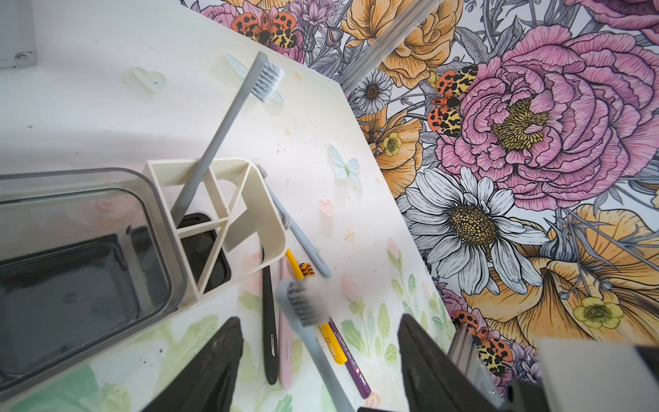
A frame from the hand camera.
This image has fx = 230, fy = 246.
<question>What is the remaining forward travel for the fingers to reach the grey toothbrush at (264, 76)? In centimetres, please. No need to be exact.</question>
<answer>7</answer>
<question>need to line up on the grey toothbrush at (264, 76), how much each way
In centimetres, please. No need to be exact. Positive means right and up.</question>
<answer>(-3, 9)</answer>
